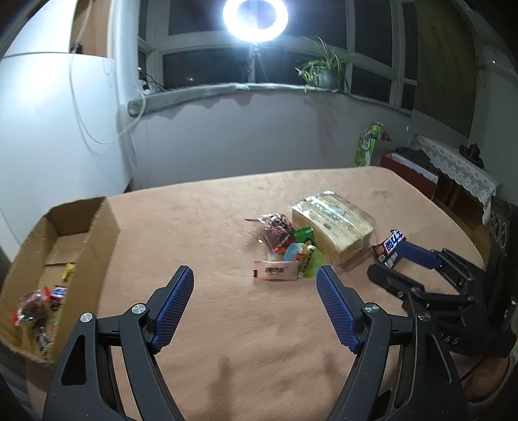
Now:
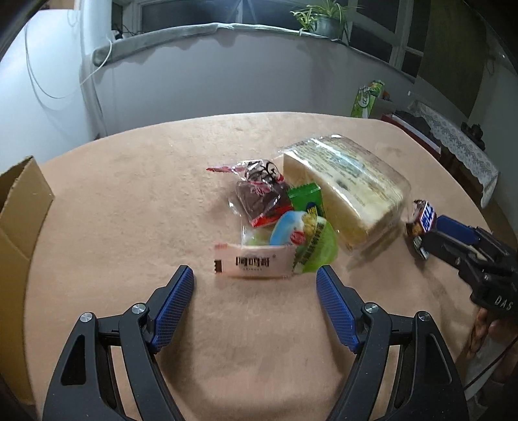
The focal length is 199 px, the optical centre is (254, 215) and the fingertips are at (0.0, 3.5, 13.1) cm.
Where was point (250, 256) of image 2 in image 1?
[273, 267]
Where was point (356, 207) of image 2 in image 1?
[333, 239]
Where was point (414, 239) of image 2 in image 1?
[379, 256]
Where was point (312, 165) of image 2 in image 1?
[309, 215]
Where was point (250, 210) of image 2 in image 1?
[272, 243]
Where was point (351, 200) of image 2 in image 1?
[331, 235]
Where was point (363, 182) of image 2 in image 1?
[339, 224]
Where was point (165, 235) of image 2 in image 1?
[220, 258]
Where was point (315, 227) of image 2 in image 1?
[308, 251]
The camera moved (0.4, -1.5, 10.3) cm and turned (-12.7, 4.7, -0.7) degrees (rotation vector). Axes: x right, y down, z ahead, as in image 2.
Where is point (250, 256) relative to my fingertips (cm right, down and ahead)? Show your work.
In image 1: (273, 267)
Lens distortion: small
Corrected for the turn = (273, 267) rotated by (12.7, -4.7, 0.7) degrees = (256, 222)
Shift in y = 222 - 256 = -34 px
Pixels from centre = 222 - 215 = 7 px
Depth = (focal length * move down - pixels from centre * move ahead) / shift = (199 * (-1.5) - 7 * 10.3) / (-34) = (-298.5 - 72.1) / (-34) = -370.6 / (-34) = 10.9 cm
Right of the camera = (x - centre x) * depth / focal length = (250 - 254) * 10.9 / 199 = -0.2 cm
Down from the camera = (y - centre y) * depth / focal length = (256 - 215) * 10.9 / 199 = 2.2 cm
From the fingertips = (right, down, depth) - fingertips = (-0.2, 2.2, 10.9) - (0.0, 3.5, 13.1) = (-0.2, -1.3, -2.2) cm
Between the fingers? maybe
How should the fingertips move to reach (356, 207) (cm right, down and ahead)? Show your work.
In image 1: (333, 239)
Lens distortion: small
Corrected for the turn = (333, 239) rotated by (12.7, -4.7, 0.7) degrees = (314, 195)
Shift in x = 314 - 356 = -42 px
Pixels from centre = 314 - 254 = 60 px
Depth = (focal length * move right - pixels from centre * move ahead) / shift = (199 * 0.4 - 60 * 10.3) / (-42) = (79.6 - 618) / (-42) = -538.4 / (-42) = 12.8 cm
Right of the camera ~ 7.2 cm
Down from the camera ~ -0.5 cm
From the fingertips = (right, down, depth) - fingertips = (7.2, -0.5, 12.8) - (0.0, 3.5, 13.1) = (7.2, -4.0, -0.3) cm
Between the fingers? no
